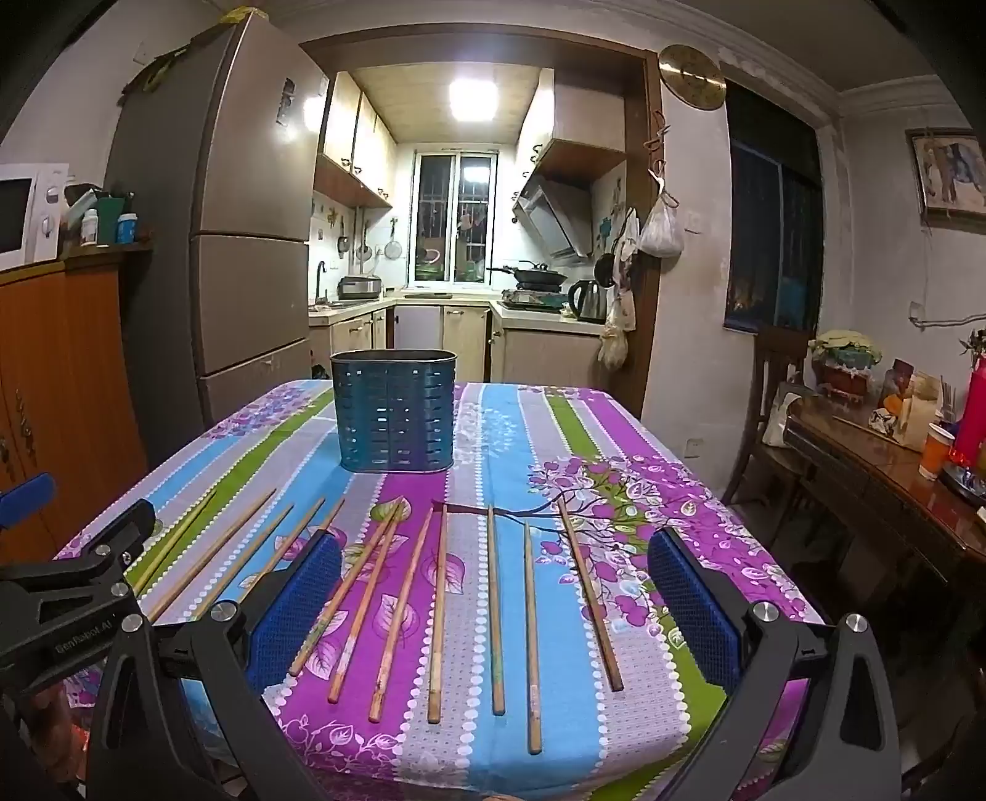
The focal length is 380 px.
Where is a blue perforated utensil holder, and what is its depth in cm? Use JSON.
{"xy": [392, 396], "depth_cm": 42.4}
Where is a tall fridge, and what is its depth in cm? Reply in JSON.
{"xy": [251, 170], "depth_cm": 70.1}
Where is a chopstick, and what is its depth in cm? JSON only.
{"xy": [614, 677], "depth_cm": 19.5}
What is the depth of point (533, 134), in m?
1.821
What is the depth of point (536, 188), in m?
2.022
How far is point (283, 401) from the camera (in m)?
0.699
